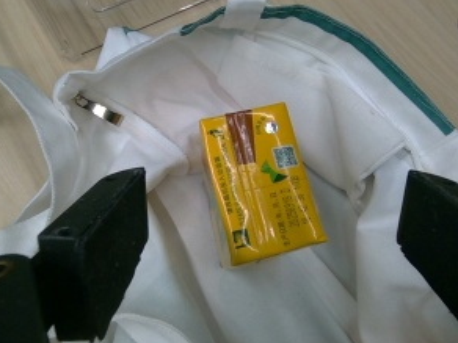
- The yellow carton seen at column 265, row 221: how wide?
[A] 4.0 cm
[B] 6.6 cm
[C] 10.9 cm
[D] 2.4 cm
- [A]
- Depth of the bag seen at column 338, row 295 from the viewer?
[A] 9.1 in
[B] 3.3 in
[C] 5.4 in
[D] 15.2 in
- [A]
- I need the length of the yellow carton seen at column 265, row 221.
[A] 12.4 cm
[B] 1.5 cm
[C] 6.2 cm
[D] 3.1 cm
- [C]
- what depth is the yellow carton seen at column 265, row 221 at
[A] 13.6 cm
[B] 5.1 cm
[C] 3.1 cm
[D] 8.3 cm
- [A]
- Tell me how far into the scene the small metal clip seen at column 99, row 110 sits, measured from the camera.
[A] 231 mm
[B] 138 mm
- [A]
